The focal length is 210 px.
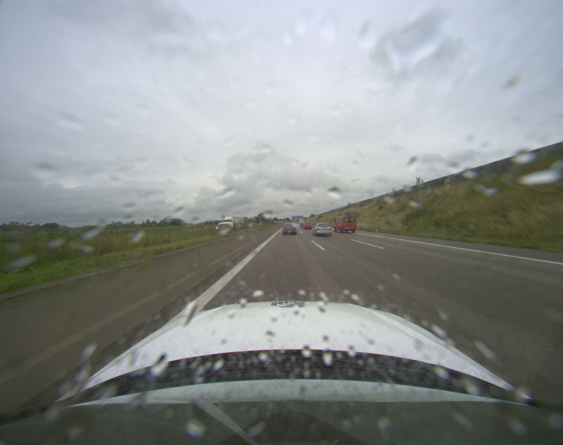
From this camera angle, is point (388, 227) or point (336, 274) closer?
point (336, 274)

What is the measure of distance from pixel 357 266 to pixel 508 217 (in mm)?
18294

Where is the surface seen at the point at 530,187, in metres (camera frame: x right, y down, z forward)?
(21.64, -2.96, 18.63)

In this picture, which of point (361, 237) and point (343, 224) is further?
point (343, 224)

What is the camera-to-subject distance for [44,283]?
7.65 feet

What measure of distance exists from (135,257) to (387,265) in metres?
7.29

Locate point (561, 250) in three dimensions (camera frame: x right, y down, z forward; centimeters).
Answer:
(1314, 137, 1002)

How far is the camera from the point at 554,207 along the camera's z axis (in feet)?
46.5

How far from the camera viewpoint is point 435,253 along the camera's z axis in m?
9.72

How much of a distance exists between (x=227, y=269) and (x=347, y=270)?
151 inches

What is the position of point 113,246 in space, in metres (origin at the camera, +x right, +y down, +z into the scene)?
(-4.21, 0.61, 5.15)

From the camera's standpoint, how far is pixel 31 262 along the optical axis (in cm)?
346

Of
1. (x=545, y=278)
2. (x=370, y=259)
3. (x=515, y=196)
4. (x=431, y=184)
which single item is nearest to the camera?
(x=545, y=278)

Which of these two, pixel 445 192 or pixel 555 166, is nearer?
pixel 555 166

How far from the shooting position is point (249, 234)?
44.9 feet

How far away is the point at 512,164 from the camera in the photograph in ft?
77.3

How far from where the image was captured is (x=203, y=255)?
604 centimetres

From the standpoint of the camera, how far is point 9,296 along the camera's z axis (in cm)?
187

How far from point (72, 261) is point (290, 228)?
21381 mm

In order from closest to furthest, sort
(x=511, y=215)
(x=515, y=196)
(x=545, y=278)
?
1. (x=545, y=278)
2. (x=511, y=215)
3. (x=515, y=196)

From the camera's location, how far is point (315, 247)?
40.9 feet

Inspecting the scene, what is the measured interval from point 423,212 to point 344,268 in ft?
88.3

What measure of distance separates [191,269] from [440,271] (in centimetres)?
713
